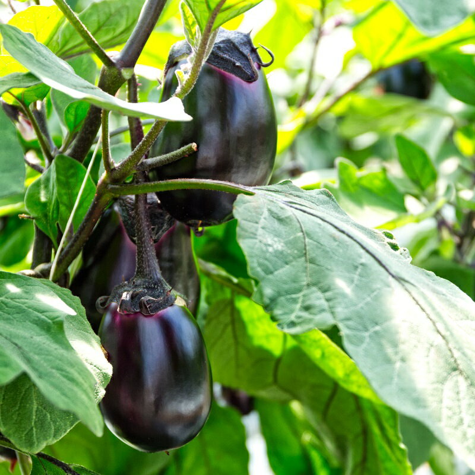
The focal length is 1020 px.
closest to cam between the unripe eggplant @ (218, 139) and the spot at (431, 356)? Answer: spot at (431, 356)
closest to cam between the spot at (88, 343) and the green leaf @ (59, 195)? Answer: spot at (88, 343)
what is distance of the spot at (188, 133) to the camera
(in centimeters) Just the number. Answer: 77.0
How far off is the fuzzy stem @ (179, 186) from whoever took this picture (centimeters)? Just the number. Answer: 72.7
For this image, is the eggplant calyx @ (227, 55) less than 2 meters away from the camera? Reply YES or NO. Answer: YES
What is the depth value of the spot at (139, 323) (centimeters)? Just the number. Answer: 75.7
